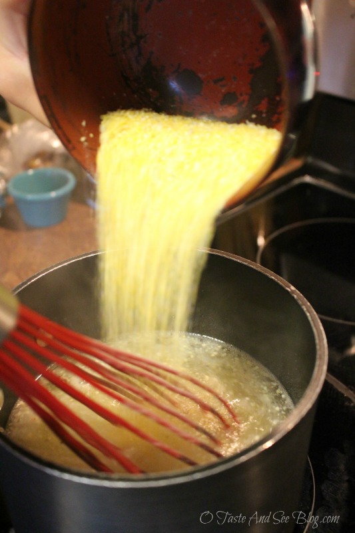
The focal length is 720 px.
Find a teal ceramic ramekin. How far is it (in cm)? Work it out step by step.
Pixel: (42, 194)
Edge pixels: (15, 203), (74, 184)
Size in the image = sqrt((74 - 15)^2 + (203 - 184)^2) = 62 px
Real size ≈ 7.0 cm
Depth = focal length * real size / size in the image = 720 * 7.0 / 62 = 81.3 cm
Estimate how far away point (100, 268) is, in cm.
55.7
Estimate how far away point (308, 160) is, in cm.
83.7
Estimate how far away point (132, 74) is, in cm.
57.8
